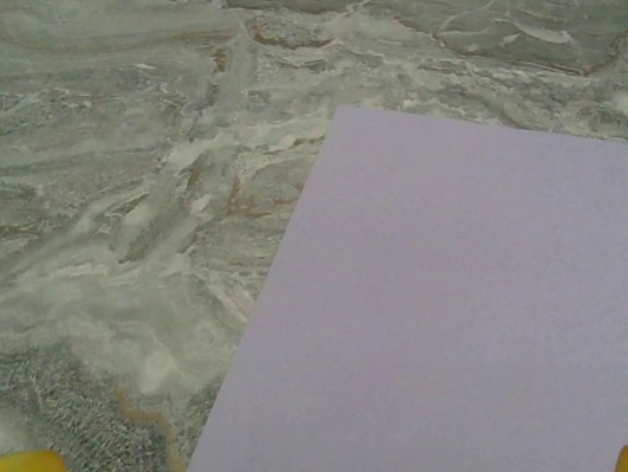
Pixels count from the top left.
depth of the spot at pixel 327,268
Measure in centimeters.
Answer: 20cm
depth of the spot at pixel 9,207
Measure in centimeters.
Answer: 23cm
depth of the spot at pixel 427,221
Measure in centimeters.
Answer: 21cm
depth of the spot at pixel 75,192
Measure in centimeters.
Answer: 23cm
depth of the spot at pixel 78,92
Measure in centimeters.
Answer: 29cm
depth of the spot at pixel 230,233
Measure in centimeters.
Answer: 21cm
